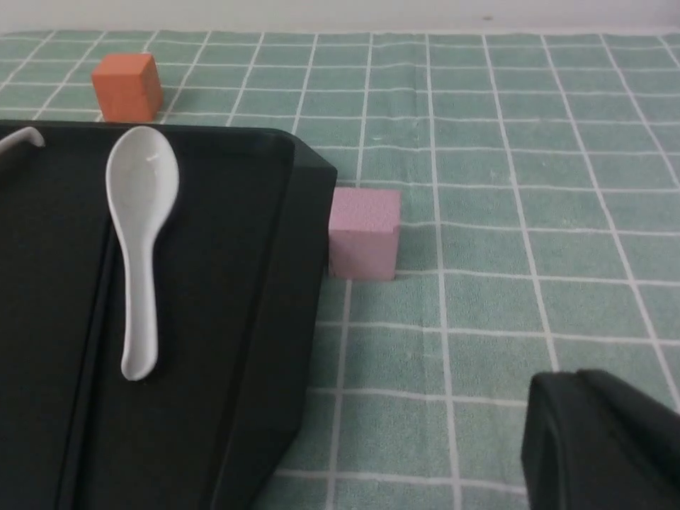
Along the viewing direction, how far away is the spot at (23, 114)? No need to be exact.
44 centimeters or so.
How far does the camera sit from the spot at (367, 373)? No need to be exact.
I'd say 29 centimeters.
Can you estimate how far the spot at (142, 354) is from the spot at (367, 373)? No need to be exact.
10 centimeters
